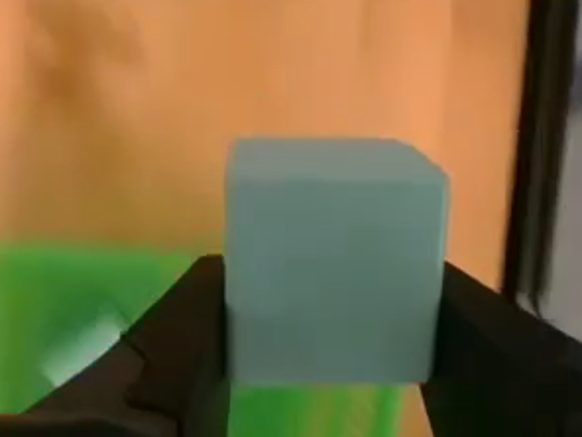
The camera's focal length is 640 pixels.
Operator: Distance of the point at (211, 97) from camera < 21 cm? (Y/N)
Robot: N
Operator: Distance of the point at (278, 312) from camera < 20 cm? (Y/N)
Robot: Y
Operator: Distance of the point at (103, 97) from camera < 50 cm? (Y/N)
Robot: Y
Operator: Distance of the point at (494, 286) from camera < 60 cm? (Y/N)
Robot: Y
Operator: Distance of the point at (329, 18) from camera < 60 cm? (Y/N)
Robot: Y
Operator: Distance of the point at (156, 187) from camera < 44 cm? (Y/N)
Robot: Y
